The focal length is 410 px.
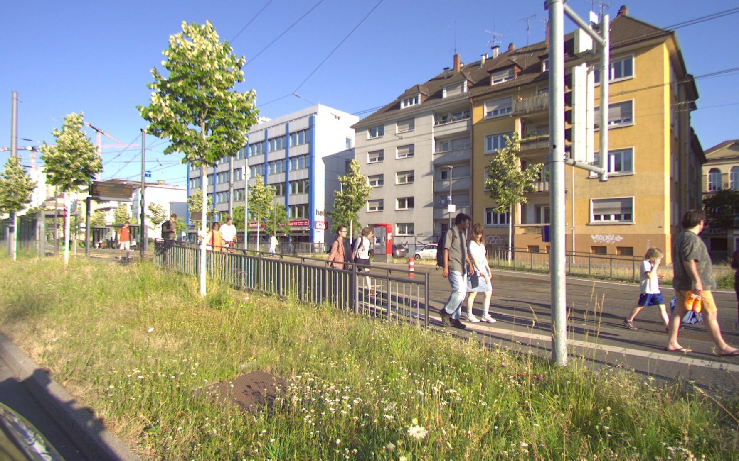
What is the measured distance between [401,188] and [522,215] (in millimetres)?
13450

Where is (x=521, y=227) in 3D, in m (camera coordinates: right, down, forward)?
(12.31, -0.24, 33.90)

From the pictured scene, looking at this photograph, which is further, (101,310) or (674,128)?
(674,128)

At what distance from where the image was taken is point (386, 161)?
4642cm

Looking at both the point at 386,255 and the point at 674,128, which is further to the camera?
the point at 674,128

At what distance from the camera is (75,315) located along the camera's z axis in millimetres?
6953

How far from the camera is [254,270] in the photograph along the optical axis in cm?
905

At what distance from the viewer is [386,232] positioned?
2153 cm

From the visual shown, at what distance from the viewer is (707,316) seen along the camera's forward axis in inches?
201

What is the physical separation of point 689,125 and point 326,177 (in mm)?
39449

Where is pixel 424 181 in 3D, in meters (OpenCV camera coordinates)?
(5.67, -4.95, 43.04)

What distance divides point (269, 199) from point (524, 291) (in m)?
23.8

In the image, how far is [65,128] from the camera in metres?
14.5

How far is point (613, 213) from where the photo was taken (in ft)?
98.0

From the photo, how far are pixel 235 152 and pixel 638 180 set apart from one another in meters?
29.4

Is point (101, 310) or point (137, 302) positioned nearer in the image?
point (101, 310)

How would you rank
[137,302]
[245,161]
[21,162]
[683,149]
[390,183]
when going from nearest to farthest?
[137,302] < [245,161] < [21,162] < [683,149] < [390,183]

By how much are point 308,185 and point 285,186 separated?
503cm

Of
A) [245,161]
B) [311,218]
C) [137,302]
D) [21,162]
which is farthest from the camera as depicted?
[311,218]

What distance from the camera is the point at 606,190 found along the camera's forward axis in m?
30.0

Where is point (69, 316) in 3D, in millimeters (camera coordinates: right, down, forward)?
(-5127, 1426, 6954)

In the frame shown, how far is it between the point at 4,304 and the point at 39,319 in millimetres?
2476

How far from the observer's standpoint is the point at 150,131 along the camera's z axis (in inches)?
279
